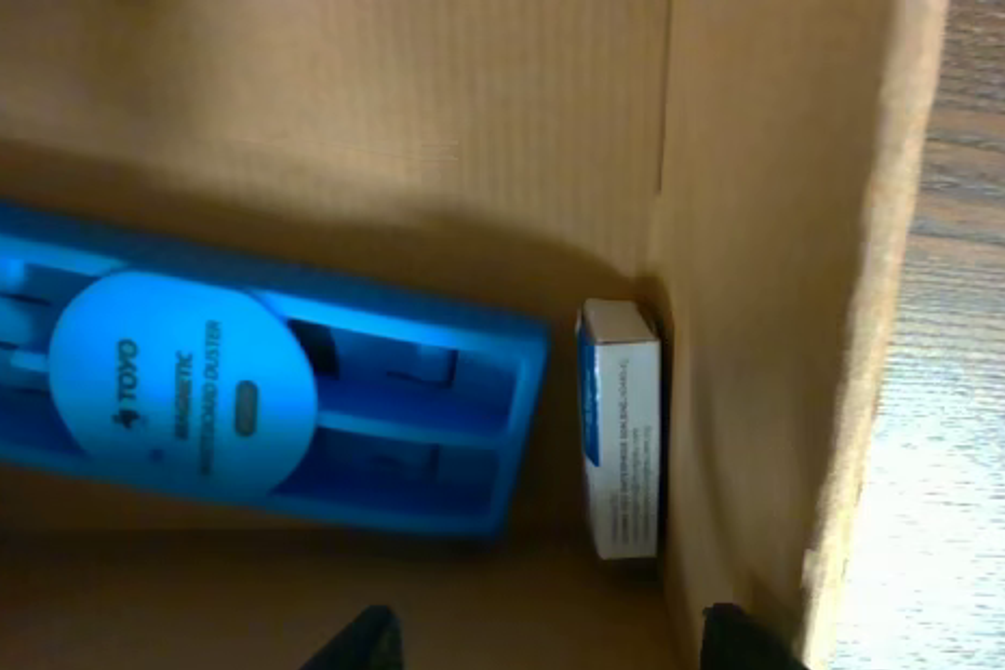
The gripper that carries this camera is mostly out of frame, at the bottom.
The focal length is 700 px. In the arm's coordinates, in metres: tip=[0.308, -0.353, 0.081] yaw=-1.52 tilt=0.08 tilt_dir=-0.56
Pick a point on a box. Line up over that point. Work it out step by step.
Box: pixel (619, 344)
Spot straight below the gripper: (543, 417)
Error right in the image ≈ 0.015 m
Error up in the image ≈ 0.022 m
Image right, in the arm's axes = (cos(yaw), sin(yaw)) = (cos(-1.52), sin(-1.52)) = (0.051, -0.999)
Image up, in the arm's axes = (-sin(yaw), cos(yaw)) = (0.999, 0.051)
Move = error right × image right + error up × image up = 0.015 × (0.051, -0.999) + 0.022 × (0.999, 0.051) = (0.023, -0.014) m
Target = tip + move = (0.308, -0.353) + (0.023, -0.014) = (0.331, -0.367) m
Distance to move = √(0.023² + (-0.014)²) = 0.027 m
Lined up already (within 0.02 m)? 0.027 ≥ 0.02, so no
